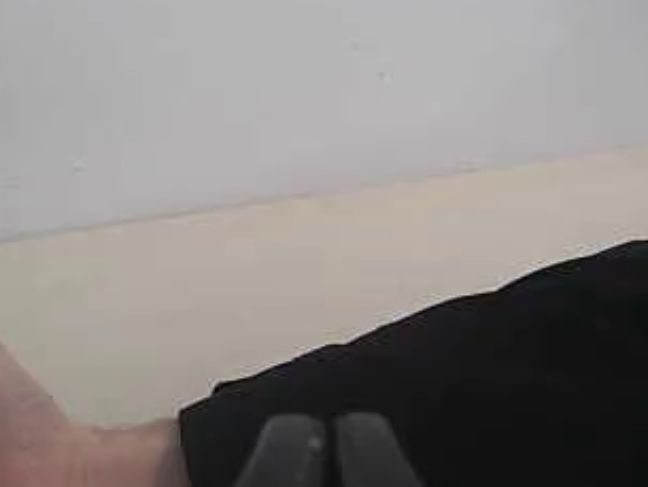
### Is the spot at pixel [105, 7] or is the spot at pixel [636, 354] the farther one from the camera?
spot at pixel [105, 7]

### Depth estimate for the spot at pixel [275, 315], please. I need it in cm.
58.5

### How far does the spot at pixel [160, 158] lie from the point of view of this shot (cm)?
69.4

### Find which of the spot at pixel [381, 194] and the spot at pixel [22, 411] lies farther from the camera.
spot at pixel [381, 194]

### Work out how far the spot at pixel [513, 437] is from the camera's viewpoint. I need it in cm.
33.0

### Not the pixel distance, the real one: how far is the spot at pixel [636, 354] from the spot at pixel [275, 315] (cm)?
28.1

